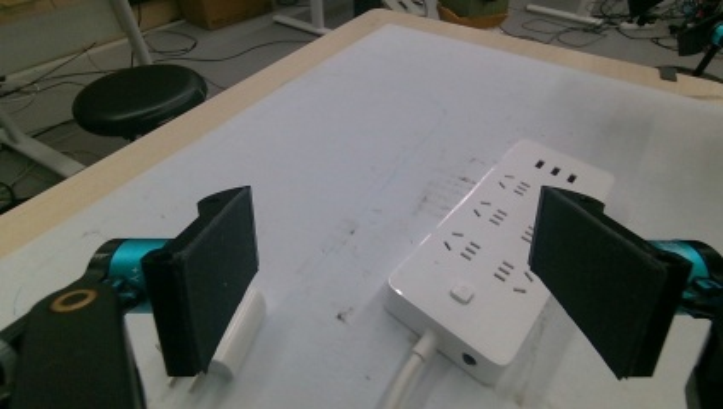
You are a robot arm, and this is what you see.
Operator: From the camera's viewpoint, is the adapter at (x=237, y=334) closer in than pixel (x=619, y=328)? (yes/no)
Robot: no
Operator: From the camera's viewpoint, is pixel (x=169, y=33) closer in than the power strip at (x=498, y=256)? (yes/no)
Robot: no
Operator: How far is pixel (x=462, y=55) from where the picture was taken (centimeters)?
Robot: 56.5 cm
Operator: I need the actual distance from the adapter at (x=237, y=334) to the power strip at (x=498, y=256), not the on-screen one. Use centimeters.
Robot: 17.7 cm
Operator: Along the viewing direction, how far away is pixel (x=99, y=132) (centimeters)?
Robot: 87.5 cm
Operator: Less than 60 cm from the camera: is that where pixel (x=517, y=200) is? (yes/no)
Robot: yes
